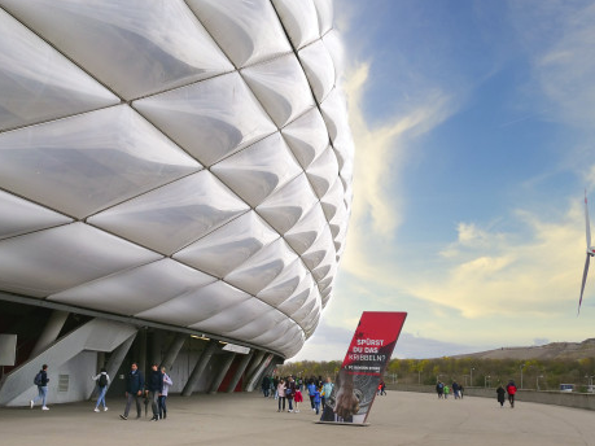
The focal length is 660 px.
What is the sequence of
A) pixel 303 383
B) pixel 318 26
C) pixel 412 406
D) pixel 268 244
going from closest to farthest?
pixel 318 26, pixel 268 244, pixel 412 406, pixel 303 383

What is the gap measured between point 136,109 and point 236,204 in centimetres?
509

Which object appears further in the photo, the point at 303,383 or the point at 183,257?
the point at 303,383

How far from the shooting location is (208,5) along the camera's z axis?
10212mm

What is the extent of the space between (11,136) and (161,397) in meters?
7.77

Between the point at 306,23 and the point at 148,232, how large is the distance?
5.43m

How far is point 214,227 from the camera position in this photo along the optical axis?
1542cm

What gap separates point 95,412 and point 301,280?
1008cm

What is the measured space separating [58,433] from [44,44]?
6.28 meters

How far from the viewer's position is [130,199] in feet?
40.7

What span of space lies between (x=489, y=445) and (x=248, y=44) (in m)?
8.55

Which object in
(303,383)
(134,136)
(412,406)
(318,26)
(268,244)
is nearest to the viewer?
(134,136)

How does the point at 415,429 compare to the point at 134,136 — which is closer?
the point at 134,136

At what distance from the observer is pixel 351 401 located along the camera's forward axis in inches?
639

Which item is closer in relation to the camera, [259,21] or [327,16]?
[259,21]

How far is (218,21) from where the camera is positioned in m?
10.6

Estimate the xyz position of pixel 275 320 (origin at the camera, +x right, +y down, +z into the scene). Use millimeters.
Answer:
(-904, 3782, 26016)

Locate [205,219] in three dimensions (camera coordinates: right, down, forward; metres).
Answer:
(-2.06, -0.08, 14.63)

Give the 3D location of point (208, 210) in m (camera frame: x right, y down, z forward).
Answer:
(-1.98, -0.27, 14.42)

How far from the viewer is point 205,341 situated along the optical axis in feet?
96.7

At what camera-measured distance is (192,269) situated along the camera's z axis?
16.2 meters

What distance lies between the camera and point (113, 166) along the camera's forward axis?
11.1 metres

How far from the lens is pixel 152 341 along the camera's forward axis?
80.4 ft
